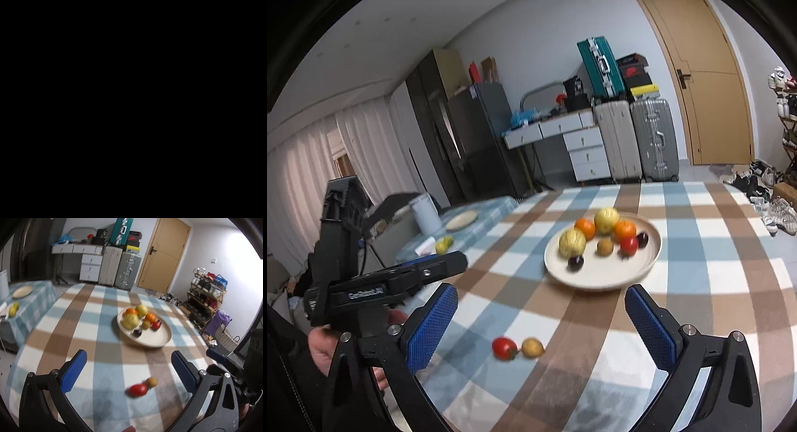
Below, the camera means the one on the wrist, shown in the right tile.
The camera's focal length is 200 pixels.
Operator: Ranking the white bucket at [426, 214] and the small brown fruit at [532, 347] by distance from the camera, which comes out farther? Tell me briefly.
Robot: The white bucket is deeper.
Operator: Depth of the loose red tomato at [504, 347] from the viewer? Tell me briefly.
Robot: 21.7 centimeters, roughly.
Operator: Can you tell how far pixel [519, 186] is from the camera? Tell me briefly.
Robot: Close to 240.2 centimeters.
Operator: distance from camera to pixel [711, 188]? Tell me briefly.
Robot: The camera is 40.2 centimeters from pixel [711, 188].
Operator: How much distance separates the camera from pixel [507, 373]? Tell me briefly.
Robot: Roughly 20.2 centimeters from the viewpoint.
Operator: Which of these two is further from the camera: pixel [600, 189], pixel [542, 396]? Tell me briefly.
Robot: Looks like pixel [600, 189].
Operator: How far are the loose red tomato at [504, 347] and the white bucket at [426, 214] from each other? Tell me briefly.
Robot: Around 111.0 centimeters.
